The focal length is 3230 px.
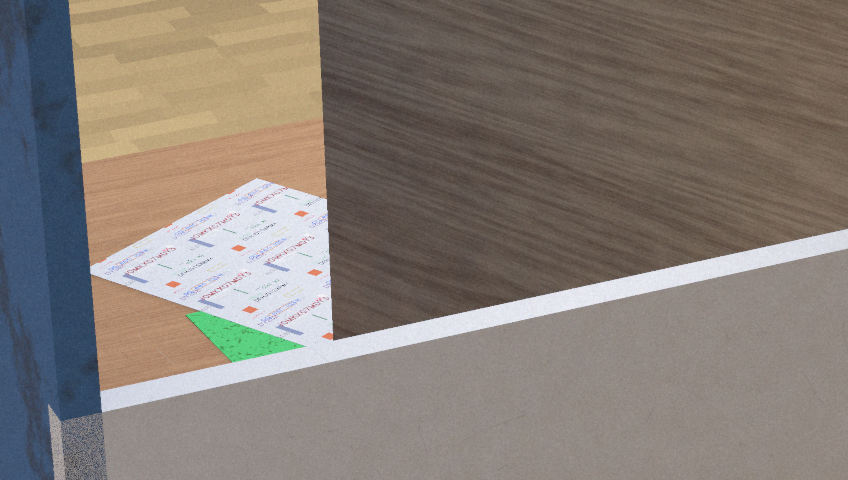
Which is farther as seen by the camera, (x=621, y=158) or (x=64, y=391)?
(x=621, y=158)

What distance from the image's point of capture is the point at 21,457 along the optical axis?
5.172 ft

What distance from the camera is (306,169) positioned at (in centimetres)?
267.0

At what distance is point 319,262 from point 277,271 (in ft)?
0.115

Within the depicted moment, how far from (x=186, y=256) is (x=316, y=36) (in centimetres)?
241.4

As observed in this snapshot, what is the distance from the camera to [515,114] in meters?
2.008

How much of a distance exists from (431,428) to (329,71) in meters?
0.590

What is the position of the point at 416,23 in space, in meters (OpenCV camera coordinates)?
(-0.005, -0.137, 2.044)

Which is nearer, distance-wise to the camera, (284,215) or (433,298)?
(433,298)

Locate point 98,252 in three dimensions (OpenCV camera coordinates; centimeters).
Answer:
(-25.6, 1.0, 253.7)

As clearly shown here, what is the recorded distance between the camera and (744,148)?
1.882 meters

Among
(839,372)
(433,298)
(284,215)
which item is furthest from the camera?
(284,215)

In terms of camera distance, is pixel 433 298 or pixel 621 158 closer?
pixel 621 158

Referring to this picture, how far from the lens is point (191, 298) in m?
2.457

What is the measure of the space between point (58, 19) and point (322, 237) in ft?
3.770

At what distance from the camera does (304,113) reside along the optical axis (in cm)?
464.8

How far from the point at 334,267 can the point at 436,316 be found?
9.5cm

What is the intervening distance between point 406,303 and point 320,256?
382mm

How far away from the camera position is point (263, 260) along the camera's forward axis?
98.96 inches

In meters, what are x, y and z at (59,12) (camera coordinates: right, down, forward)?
(-0.158, -0.099, 1.405)

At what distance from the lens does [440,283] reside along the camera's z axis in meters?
2.112

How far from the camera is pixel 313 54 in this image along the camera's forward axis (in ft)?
15.914

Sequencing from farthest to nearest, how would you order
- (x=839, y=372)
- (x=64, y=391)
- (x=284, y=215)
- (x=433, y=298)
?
(x=284, y=215) > (x=433, y=298) > (x=839, y=372) > (x=64, y=391)
